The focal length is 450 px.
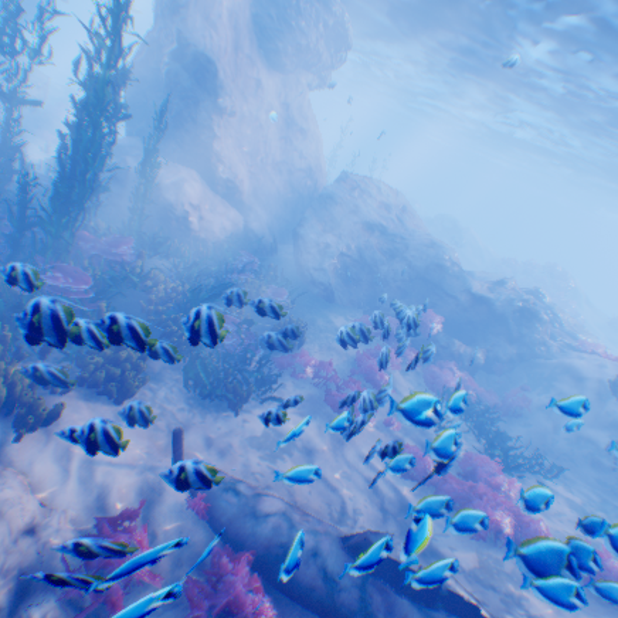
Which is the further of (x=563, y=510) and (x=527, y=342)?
(x=527, y=342)

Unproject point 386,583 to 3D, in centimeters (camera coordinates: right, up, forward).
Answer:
(121, -419, 682)

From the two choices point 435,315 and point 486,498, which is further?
point 435,315

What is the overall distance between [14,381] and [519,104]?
28716 millimetres

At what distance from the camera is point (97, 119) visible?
1060cm

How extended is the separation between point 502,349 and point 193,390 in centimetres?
1279

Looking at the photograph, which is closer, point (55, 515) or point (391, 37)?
point (55, 515)

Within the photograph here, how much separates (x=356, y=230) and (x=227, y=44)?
845 centimetres

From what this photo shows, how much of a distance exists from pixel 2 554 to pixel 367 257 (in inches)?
601

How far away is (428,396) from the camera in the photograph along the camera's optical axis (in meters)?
5.80

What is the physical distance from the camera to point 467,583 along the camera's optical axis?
7981mm

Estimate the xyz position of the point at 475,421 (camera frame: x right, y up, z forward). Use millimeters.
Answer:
(5646, -3791, 14683)

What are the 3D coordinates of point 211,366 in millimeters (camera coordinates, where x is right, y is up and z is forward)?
(-2377, -1460, 11817)

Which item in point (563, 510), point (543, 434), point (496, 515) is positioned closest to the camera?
point (496, 515)

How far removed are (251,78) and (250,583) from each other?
1825cm

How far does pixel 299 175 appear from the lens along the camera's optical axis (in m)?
22.2

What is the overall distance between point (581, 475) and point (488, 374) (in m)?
5.15

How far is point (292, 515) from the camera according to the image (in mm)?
7824

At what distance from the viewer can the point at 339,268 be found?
60.8 feet

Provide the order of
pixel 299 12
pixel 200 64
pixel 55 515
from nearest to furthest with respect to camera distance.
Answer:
1. pixel 55 515
2. pixel 200 64
3. pixel 299 12

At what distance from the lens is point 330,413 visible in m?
12.3

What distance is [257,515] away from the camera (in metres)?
7.81

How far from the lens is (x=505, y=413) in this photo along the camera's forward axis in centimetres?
1626
